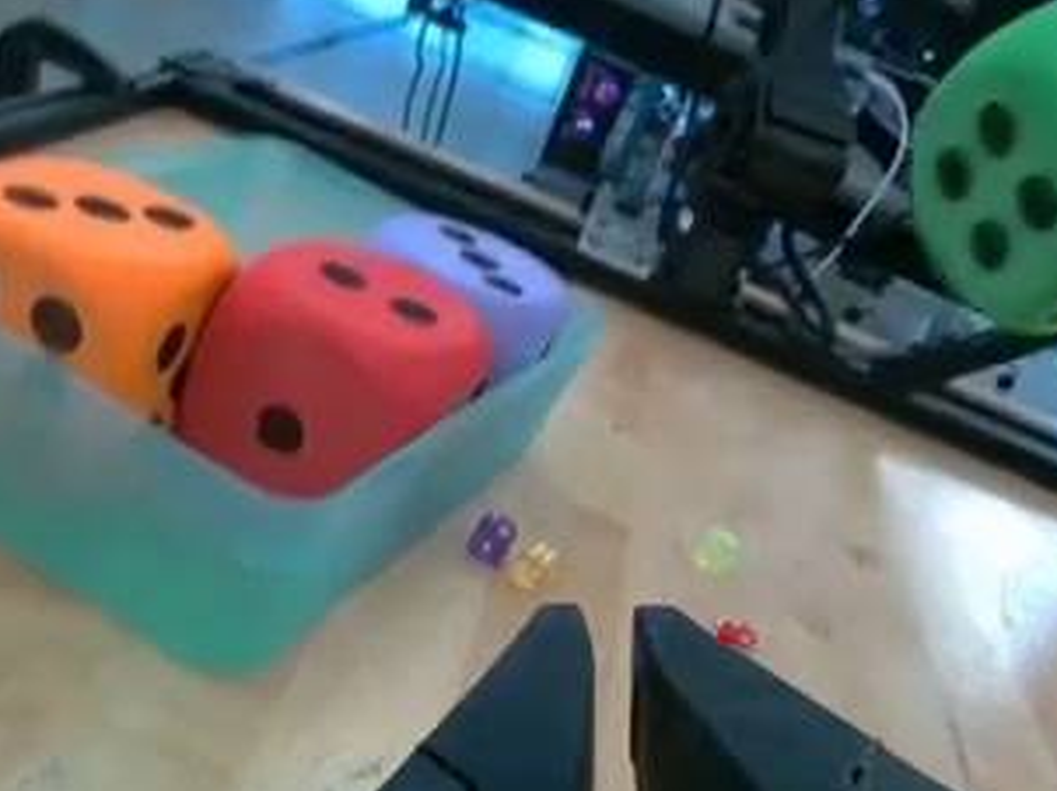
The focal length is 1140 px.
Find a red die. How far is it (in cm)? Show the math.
Pixel: (341, 358)
Edges: (221, 300), (419, 432)
Size in pixels = √((419 - 221)² + (432 - 300)²) = 238 px
Actual size ≈ 7.5 cm
Distance = focal length × actual size / size in pixels = 1140 × 7.5 / 238 = 35.9 cm
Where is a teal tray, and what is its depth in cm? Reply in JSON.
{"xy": [218, 561], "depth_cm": 30.0}
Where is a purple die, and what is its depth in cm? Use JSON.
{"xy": [519, 299], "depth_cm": 42.5}
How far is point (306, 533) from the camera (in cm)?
29.2
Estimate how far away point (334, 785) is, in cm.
30.0
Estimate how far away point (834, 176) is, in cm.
66.5
